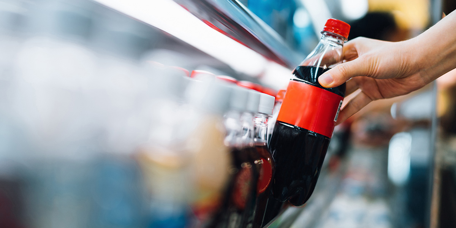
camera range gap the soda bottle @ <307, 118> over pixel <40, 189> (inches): 6.5
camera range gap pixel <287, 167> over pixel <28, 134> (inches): 7.8
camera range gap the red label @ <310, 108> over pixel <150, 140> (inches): 5.0
